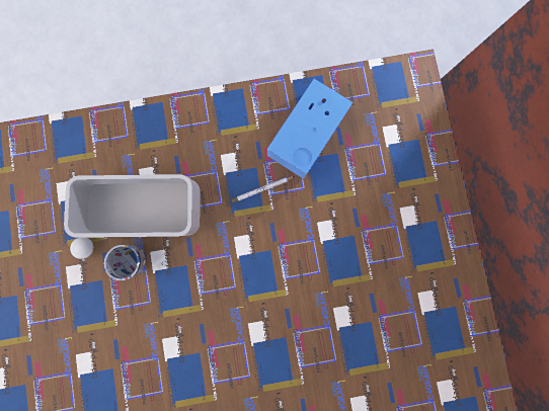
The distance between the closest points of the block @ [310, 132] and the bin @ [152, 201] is 15 cm.
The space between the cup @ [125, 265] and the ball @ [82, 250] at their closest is 5 cm.
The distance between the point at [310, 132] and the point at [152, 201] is 33 cm.
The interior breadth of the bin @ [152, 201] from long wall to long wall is 9 cm.
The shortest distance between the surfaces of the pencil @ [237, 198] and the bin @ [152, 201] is 6 cm.
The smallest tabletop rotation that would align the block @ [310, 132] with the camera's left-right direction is 57 deg.
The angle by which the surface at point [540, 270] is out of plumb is 0 deg.
